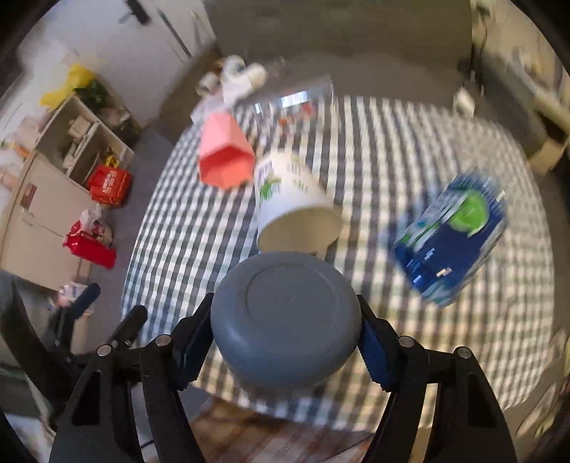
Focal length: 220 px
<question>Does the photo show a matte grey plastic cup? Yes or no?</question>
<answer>yes</answer>
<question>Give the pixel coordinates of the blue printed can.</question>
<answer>(x=452, y=242)</answer>
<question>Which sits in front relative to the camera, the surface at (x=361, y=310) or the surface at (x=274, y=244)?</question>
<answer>the surface at (x=361, y=310)</answer>
